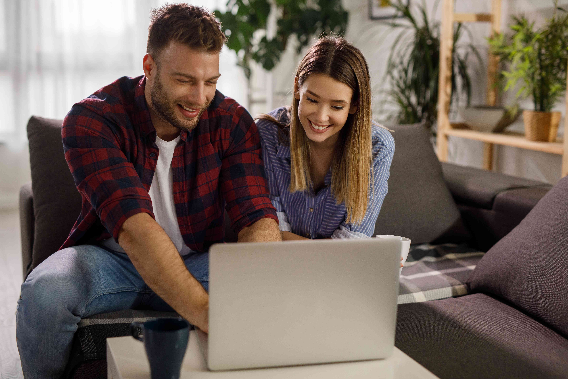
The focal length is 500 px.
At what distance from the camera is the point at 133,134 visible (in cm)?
133

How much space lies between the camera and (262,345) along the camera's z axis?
817mm

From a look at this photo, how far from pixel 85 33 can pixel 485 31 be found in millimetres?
2739

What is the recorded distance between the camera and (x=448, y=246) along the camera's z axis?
73.2 inches

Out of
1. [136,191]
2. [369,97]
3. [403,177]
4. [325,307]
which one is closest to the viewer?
[325,307]

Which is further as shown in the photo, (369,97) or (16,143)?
(16,143)

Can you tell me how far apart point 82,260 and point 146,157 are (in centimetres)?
31

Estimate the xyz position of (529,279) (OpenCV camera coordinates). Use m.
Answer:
(0.64, 0.23, 1.31)

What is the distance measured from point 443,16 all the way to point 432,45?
0.25 meters

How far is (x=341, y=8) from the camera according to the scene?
368cm

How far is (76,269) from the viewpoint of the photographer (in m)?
1.25

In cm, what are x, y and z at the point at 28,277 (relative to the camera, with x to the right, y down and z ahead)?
(-61, 21, 121)

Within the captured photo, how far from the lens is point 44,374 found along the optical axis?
1.17m

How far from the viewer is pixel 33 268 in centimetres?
141

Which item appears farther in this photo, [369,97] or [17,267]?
[17,267]

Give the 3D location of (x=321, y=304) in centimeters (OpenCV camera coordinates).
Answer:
(6, 18, 81)

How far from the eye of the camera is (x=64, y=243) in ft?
4.61

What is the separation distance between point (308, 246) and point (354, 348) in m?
0.21

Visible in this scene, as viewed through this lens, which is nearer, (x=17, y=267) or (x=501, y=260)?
(x=501, y=260)

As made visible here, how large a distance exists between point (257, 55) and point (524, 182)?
7.31ft

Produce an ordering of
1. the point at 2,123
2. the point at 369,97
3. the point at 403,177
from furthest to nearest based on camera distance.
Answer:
the point at 2,123, the point at 403,177, the point at 369,97

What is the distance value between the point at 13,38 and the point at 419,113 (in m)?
2.82

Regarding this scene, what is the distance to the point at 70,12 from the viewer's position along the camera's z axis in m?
3.60
